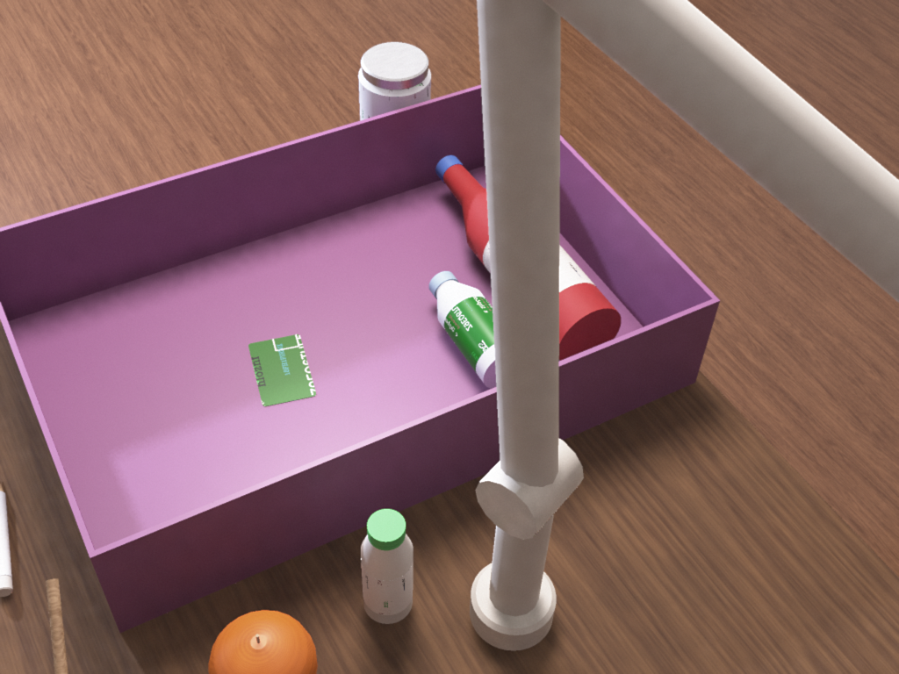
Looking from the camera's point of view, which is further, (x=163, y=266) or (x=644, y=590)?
(x=163, y=266)

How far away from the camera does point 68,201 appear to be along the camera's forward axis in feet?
8.008

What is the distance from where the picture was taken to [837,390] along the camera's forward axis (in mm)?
2142

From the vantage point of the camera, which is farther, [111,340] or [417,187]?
[417,187]

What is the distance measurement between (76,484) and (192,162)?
5.337ft

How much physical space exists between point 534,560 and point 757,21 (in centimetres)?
251.6

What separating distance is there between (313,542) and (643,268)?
17.14 inches

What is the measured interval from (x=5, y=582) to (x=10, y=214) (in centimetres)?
163.9

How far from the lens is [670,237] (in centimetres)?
242.1

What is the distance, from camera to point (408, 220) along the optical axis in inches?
50.53

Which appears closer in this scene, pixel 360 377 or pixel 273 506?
pixel 273 506

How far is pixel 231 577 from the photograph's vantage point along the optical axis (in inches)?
37.64

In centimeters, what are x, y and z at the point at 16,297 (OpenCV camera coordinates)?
(-44.5, -4.1, 114.3)

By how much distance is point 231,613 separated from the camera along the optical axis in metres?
0.946

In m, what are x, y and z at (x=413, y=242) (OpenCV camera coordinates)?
(-0.041, -0.107, 1.259)

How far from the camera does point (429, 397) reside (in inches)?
43.60

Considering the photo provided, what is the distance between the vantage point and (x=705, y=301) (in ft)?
3.478
